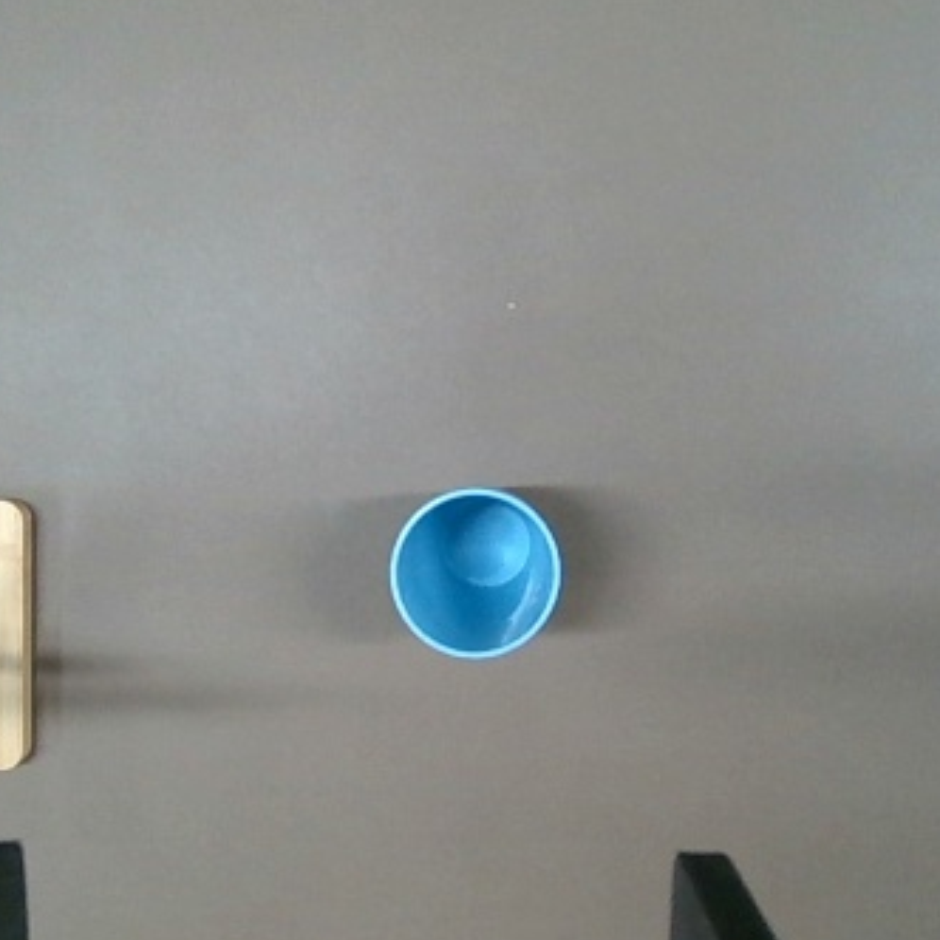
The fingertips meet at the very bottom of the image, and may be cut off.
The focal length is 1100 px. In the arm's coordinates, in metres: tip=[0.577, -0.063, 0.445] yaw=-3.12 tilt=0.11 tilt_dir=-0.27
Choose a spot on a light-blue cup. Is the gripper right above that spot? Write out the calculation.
Light-blue cup: at (477, 559)
Where the gripper would land: (490, 565)
Gap right in the image ≈ -0.008 m
Gap up in the image ≈ 0.003 m
Image right, in the arm's axes = (cos(yaw), sin(yaw)) = (cos(-3.12), sin(-3.12)) = (-1.000, -0.022)
Image up, in the arm's axes = (-sin(yaw), cos(yaw)) = (0.022, -1.000)
Move = gap right * image right + gap up * image up = -0.008 * (-1.000, -0.022) + 0.003 * (0.022, -1.000) = (0.008, -0.003) m
New position = tip + move = (0.577, -0.063) + (0.008, -0.003) = (0.585, -0.066) m
Distance to move = sqrt(0.008^2 + (-0.003)^2) = 0.009 m
Lined up (within 0.02 m)? 0.009 < 0.02, so yes
